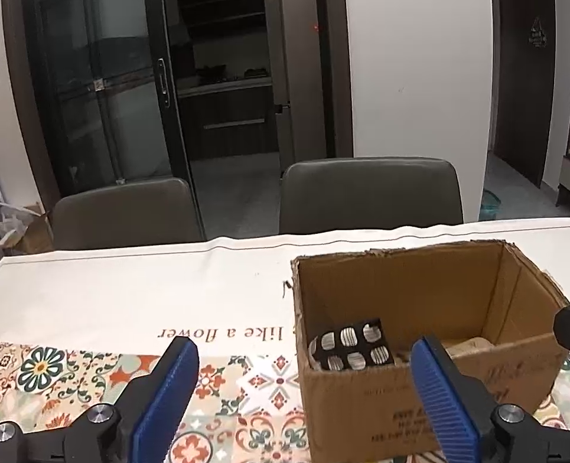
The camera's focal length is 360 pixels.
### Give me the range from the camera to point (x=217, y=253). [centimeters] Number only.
67.4

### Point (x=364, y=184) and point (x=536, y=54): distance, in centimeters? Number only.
280.4

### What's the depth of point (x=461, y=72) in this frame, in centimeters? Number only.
122.2

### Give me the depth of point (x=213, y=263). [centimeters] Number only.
64.3

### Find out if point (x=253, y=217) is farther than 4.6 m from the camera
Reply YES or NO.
NO

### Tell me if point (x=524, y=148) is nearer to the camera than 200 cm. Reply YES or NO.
NO

